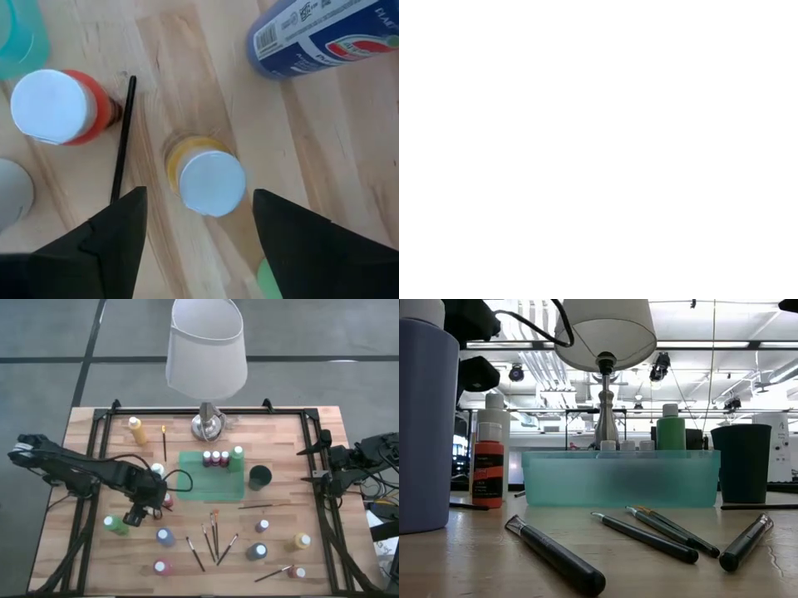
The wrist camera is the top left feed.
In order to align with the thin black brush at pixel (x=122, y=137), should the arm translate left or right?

left

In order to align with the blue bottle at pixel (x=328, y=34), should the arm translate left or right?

right

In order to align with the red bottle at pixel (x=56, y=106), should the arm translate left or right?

left

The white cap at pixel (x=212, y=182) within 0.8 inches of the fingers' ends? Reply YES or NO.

YES

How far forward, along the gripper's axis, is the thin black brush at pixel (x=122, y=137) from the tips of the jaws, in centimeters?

9 centimeters

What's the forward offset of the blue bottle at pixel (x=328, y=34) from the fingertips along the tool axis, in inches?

1 inch

